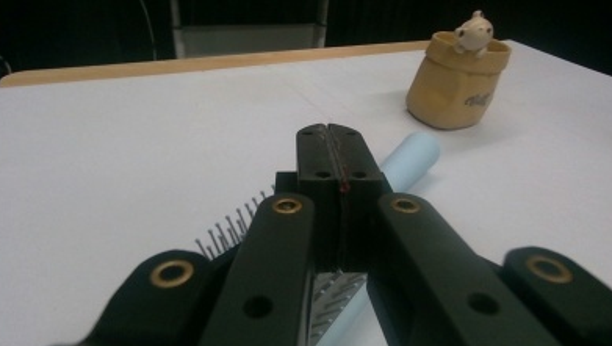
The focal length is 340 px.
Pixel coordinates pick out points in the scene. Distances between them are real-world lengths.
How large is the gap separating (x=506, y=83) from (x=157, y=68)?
471 mm

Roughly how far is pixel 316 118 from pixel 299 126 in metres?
0.03

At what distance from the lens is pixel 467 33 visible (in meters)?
0.28

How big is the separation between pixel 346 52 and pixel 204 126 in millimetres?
349

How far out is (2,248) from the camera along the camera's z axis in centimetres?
17.8

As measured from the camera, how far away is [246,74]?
403 millimetres

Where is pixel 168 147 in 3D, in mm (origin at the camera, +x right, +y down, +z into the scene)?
(-108, -20, 267)

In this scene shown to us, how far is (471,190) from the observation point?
262 millimetres

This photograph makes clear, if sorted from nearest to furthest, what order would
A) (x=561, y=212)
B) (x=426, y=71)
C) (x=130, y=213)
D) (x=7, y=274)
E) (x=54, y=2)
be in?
(x=7, y=274)
(x=130, y=213)
(x=561, y=212)
(x=426, y=71)
(x=54, y=2)

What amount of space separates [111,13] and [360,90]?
54.69 inches

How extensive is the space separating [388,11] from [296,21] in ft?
1.85

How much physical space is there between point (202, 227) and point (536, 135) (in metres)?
0.34

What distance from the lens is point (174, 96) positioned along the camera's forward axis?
0.34 meters

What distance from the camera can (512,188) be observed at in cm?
27.0

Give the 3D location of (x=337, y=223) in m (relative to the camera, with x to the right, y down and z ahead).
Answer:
(0.008, 0.013, 0.086)

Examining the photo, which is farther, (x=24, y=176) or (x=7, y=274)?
(x=24, y=176)

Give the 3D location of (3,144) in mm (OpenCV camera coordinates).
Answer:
(-220, -20, 247)

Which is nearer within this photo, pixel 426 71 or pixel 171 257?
pixel 171 257

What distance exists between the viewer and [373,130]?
32.3 centimetres

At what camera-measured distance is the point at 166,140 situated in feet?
0.90

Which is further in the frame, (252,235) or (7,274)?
(7,274)

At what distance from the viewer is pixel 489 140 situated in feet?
1.09

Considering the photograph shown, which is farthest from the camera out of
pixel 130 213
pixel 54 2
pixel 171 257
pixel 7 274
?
pixel 54 2
